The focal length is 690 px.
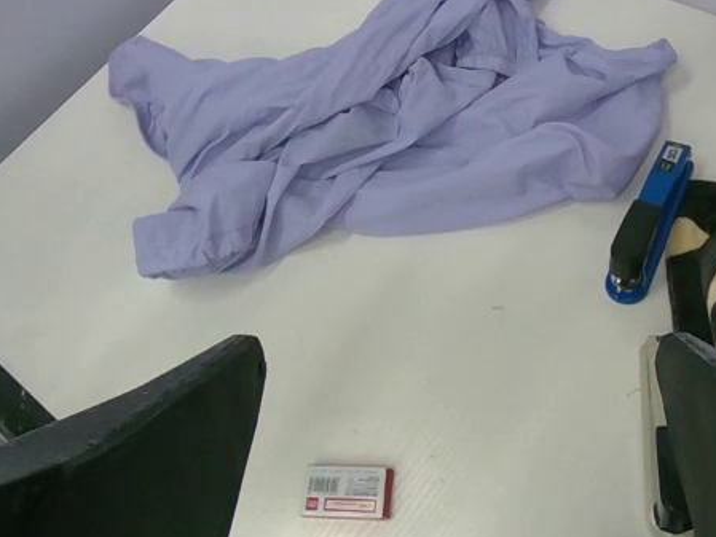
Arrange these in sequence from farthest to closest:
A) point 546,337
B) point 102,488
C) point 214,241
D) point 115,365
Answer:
point 115,365
point 214,241
point 546,337
point 102,488

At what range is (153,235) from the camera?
0.66 meters

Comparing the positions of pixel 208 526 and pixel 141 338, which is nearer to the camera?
pixel 208 526

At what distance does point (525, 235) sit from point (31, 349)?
49.4cm

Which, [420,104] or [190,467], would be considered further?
[420,104]

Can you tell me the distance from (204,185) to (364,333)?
197 mm

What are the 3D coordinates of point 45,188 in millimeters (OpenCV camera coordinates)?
(-341, -89, 826)

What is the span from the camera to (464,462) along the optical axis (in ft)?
1.78

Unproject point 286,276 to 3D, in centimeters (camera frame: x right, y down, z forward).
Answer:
(-6.5, 0.8, 67.4)

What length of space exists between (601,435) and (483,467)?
0.10 meters

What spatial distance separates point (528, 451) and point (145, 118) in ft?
1.80

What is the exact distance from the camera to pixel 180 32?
88.6cm

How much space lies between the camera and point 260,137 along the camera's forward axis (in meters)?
0.65

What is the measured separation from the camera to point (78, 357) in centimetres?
70.6

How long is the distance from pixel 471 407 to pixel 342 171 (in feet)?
0.83

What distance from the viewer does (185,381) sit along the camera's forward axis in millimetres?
117

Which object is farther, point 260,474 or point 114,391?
point 114,391

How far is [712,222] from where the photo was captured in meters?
0.55

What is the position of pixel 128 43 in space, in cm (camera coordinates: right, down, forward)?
(-27.1, -27.1, 88.0)

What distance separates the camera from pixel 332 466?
1.850ft

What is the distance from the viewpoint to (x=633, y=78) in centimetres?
61.6

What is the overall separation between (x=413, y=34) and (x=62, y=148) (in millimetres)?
438

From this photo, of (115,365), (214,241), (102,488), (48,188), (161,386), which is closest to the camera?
(102,488)
